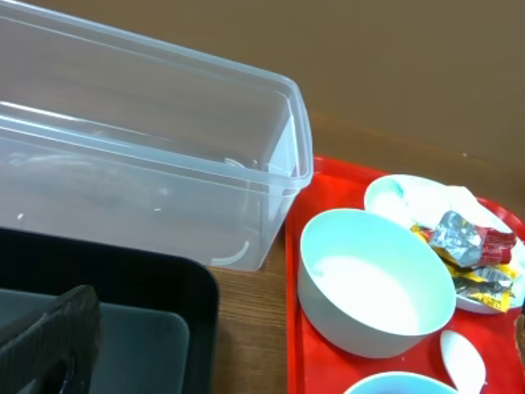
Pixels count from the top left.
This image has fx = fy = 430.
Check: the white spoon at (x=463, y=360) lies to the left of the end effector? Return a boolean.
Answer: false
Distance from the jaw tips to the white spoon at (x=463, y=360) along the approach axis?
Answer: 14.4 centimeters
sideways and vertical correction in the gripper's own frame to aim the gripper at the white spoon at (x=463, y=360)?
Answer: 10.9 centimeters right; 19.8 centimeters down
